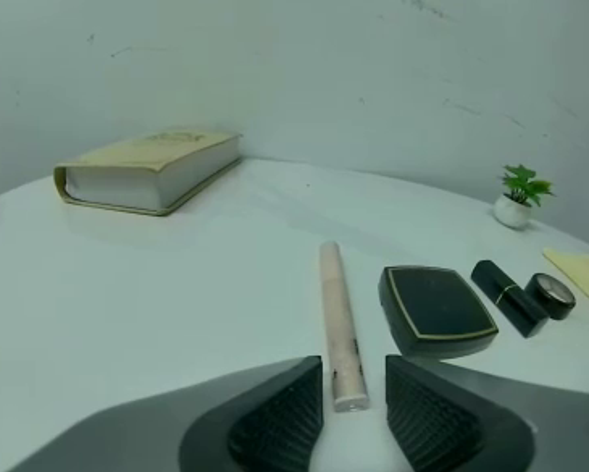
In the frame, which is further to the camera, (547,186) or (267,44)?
(267,44)

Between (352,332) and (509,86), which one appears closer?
(352,332)

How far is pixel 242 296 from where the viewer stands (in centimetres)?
15.5

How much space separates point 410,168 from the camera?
0.43 m

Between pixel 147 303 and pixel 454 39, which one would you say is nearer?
pixel 147 303

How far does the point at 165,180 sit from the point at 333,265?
18.1 centimetres

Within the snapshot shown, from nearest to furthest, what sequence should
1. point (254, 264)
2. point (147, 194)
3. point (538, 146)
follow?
point (254, 264), point (147, 194), point (538, 146)

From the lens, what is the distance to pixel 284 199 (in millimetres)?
293

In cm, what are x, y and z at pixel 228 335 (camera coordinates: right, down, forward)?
(-3.7, 5.3, 12.9)

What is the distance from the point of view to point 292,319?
0.14 metres

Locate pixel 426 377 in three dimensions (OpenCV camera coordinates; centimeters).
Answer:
(4.8, 5.5, 7.5)

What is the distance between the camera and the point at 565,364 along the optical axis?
9.0cm

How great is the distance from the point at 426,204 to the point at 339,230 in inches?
7.22

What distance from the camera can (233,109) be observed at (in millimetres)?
398

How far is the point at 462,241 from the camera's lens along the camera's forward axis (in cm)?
23.6

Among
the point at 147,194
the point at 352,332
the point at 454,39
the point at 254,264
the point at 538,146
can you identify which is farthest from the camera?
the point at 538,146

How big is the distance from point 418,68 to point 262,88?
0.888 ft

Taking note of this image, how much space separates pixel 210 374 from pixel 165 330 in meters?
0.04

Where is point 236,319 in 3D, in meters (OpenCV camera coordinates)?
(-0.034, 0.047, 0.139)

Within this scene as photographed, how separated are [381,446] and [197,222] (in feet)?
0.73

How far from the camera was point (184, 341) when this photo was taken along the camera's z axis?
12.3 centimetres

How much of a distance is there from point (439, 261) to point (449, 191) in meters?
0.34

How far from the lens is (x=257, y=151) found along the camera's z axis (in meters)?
0.43
